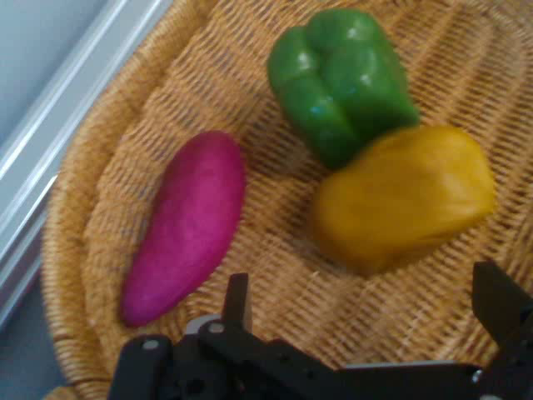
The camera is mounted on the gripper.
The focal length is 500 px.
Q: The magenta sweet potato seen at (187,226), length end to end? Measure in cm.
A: 10.4 centimeters
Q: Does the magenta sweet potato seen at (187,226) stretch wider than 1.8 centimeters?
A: yes
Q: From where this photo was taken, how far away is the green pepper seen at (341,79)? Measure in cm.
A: 23.3 centimeters
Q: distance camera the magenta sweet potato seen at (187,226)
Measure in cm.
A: 25.0 centimeters
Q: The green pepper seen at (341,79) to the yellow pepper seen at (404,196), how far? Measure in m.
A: 0.061 meters
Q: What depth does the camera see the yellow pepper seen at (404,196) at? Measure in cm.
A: 23.2 centimeters
